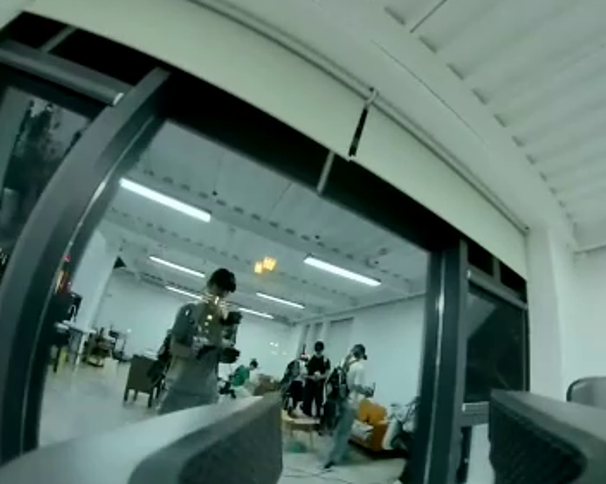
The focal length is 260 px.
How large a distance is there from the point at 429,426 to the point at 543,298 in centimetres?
132.8

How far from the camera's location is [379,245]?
131.13 inches

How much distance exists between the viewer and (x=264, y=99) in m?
0.99

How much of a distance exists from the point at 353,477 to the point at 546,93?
13.227 feet

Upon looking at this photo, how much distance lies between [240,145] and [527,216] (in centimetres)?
207.9

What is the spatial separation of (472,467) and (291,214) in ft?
10.34

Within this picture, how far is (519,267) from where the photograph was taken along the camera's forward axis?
56.82 inches

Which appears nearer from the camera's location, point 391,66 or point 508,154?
point 391,66

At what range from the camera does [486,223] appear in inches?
55.23

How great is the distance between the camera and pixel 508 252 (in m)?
1.43

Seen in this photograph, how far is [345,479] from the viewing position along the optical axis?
87.82 inches

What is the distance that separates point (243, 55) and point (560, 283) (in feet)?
8.20

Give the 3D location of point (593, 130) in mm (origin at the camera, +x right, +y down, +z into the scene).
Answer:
(1840, -857, 974)

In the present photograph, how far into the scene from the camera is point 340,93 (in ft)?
3.89

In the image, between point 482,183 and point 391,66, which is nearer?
point 391,66

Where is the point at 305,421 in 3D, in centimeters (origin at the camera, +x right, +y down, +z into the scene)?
(-9.9, 248.9, 322.4)

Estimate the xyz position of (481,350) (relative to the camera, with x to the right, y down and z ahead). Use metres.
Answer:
(1.006, 0.639, 1.177)

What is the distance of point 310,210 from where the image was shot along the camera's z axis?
3.05 metres

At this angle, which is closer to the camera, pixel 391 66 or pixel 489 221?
pixel 391 66

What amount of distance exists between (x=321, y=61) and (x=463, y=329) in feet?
5.02

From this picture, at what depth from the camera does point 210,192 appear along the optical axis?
3269mm
